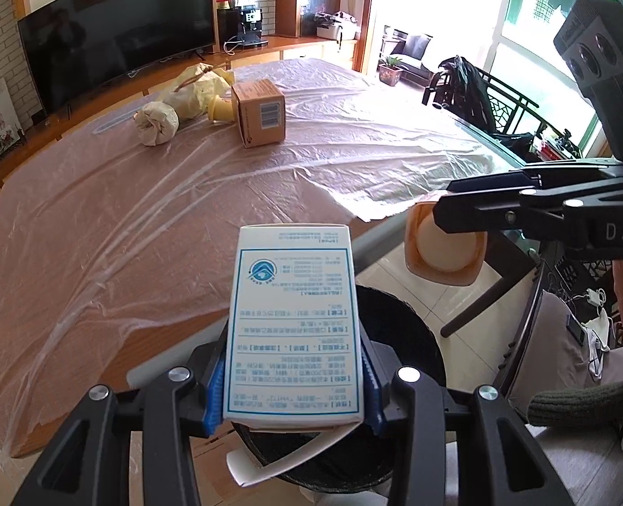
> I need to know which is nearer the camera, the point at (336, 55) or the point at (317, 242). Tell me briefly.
Going with the point at (317, 242).
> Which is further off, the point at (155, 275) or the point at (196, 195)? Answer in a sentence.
The more distant is the point at (196, 195).
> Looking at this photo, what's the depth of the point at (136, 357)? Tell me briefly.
0.133 m or so.
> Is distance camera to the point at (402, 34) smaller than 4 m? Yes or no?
Yes.
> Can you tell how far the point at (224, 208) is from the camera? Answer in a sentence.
It's 0.214 m away.
